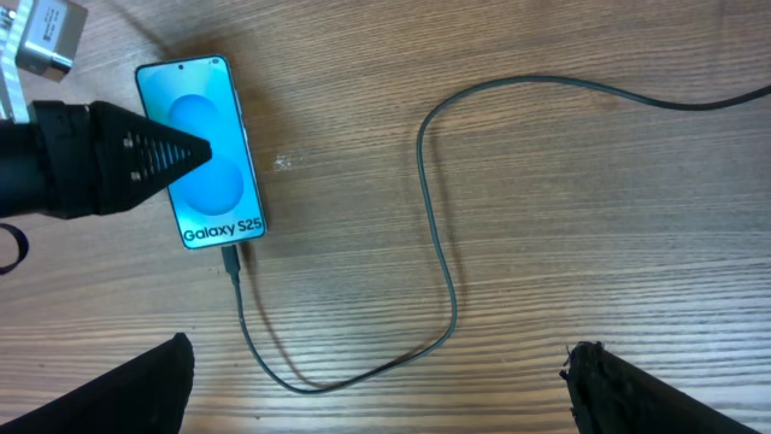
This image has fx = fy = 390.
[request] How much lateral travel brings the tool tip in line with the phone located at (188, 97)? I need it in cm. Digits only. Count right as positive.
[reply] -14.7
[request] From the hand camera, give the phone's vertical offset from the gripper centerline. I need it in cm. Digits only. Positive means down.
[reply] -3.1
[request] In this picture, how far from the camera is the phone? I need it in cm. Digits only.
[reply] 29.3
